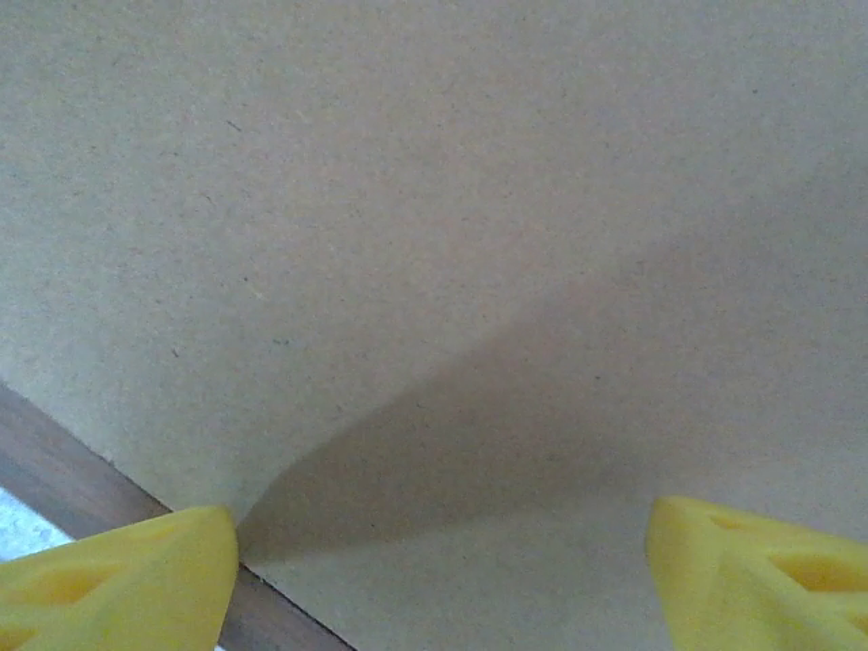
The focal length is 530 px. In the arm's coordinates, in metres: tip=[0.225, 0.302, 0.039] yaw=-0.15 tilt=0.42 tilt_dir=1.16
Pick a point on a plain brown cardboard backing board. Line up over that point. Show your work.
Plain brown cardboard backing board: pixel (426, 285)
Going straight down, the gripper lands at: (429, 486)
Offset right in the image: about 0.000 m
Offset up in the image: about 0.044 m
Image right, in the arm's axes = (cos(yaw), sin(yaw)) = (cos(-0.15), sin(-0.15)) = (0.989, -0.149)
Image up, in the arm's axes = (-sin(yaw), cos(yaw)) = (0.149, 0.989)
Move = offset right * image right + offset up * image up = 0.000 * (0.989, -0.149) + 0.044 * (0.149, 0.989) = (0.007, 0.044) m
New position = tip + move = (0.225, 0.302) + (0.007, 0.044) = (0.232, 0.346) m
Length of the move = sqrt(0.007^2 + 0.044^2) = 0.045 m
Lined up before moving (within 0.02 m)? 0.045 >= 0.02, so no
